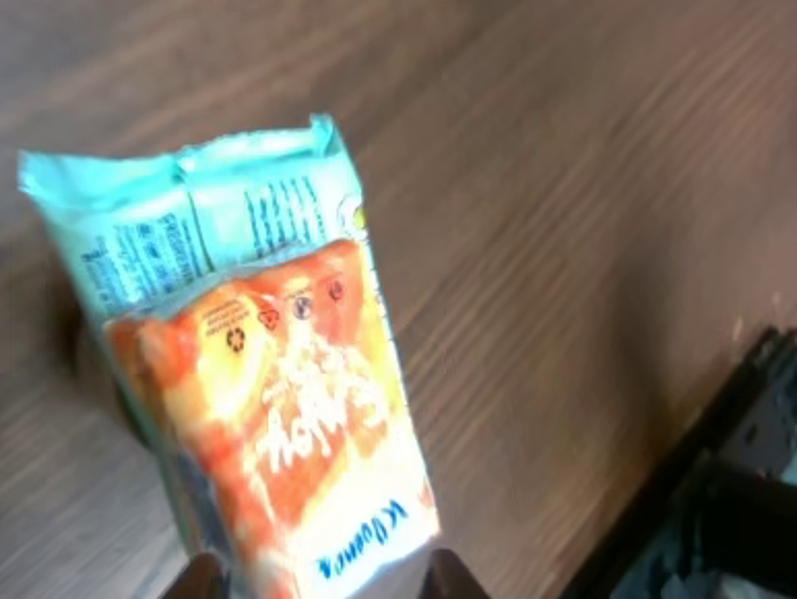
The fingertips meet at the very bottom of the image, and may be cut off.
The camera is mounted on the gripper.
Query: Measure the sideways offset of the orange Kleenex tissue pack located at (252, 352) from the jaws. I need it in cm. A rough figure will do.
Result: It's 1 cm left.
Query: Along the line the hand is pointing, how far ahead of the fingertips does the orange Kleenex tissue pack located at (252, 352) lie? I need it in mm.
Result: The orange Kleenex tissue pack located at (252, 352): 47 mm.
